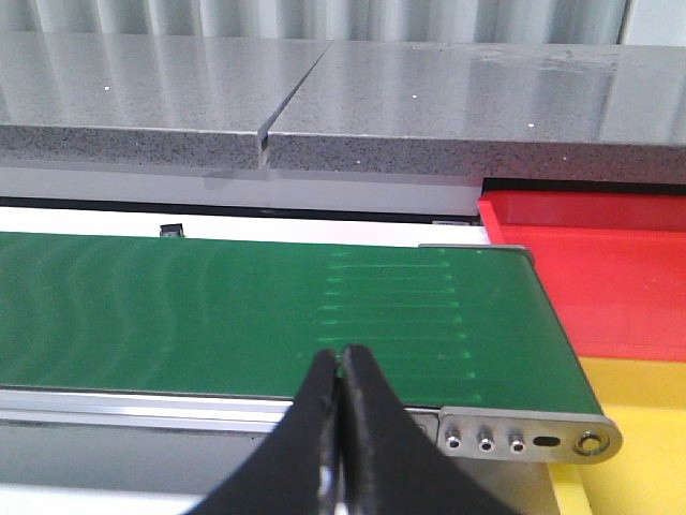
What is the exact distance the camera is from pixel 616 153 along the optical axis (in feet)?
1.62

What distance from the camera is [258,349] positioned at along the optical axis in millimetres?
277

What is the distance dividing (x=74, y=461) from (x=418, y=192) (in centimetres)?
38.8

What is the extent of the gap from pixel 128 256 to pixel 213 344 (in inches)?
4.64

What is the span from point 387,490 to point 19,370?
0.848 ft

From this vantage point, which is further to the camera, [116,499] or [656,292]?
[656,292]

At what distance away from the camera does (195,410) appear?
24.9cm

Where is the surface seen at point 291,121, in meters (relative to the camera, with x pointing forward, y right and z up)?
(0.549, -0.050, 0.128)

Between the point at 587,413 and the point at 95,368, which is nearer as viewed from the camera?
the point at 587,413

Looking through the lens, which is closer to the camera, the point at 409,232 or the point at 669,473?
the point at 669,473

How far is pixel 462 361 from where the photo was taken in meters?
0.27

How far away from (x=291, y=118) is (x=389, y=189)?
0.424 feet

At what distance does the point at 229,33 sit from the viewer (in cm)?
107.5

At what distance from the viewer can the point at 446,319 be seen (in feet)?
0.98

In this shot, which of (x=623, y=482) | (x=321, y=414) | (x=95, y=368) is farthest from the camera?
(x=623, y=482)

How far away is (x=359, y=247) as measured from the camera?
0.37 meters

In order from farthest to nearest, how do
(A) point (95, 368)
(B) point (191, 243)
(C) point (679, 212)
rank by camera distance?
(C) point (679, 212) → (B) point (191, 243) → (A) point (95, 368)

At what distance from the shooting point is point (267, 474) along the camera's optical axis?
0.226 feet

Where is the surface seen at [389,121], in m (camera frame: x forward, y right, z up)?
(0.551, 0.052, 0.129)

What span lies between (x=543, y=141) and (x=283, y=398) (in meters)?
0.37

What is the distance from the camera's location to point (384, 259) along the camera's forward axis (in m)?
0.36

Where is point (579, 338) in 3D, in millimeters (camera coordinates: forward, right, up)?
(401, 181, -70)
